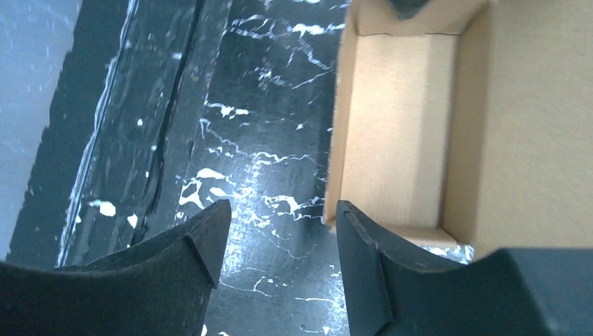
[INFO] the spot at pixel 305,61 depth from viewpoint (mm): 295
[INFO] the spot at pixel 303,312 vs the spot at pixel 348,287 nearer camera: spot at pixel 348,287
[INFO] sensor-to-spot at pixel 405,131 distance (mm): 272
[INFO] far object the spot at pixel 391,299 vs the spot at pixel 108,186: spot at pixel 108,186
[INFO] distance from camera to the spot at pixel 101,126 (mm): 305
